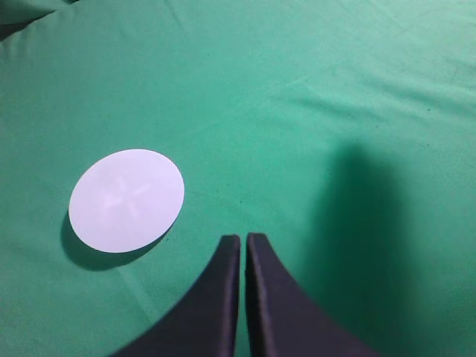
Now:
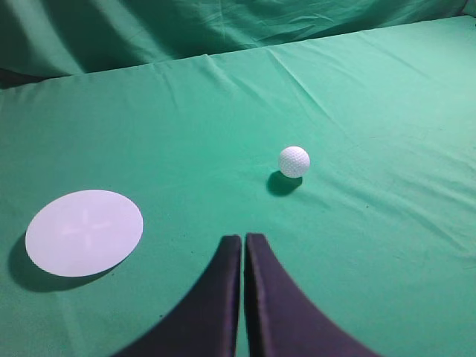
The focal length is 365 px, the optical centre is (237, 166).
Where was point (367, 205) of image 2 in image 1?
[429, 108]
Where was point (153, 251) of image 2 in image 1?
[201, 207]
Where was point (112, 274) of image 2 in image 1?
[167, 239]
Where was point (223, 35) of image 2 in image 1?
out of view
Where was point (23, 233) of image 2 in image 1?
[66, 213]
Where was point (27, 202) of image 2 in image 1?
[59, 177]
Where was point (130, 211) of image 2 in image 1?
[165, 168]
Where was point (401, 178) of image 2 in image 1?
[466, 63]
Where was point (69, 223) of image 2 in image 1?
[108, 193]
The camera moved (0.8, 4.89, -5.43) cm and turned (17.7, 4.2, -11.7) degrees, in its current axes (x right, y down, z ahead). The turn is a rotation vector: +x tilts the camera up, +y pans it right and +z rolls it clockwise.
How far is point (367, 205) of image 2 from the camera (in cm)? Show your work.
In image 1: (429, 108)
Lens distortion: small
With the camera's turn undone = (429, 108) rotated by (-17.7, -4.2, 11.7) degrees = (395, 258)
Shift in y = 258 - 205 = 53 px
Pixels from centre = 258 - 166 = 92 px
Depth = (focal length * move down - pixels from centre * move ahead) / shift = (365 * 4.89 - 92 * (-5.43)) / 53 = (1784.85 - (-499.56)) / 53 = 2284.41 / 53 = 43.1 cm
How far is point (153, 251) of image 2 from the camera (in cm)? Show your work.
In image 1: (201, 207)
Lens distortion: small
With the camera's turn undone = (201, 207) rotated by (-17.7, -4.2, 11.7) degrees = (149, 317)
Shift in y = 317 - 251 = 66 px
Pixels from centre = 317 - 166 = 151 px
Depth = (focal length * move down - pixels from centre * move ahead) / shift = (365 * 4.89 - 151 * (-5.43)) / 66 = (1784.85 - (-819.93)) / 66 = 2604.78 / 66 = 39.5 cm
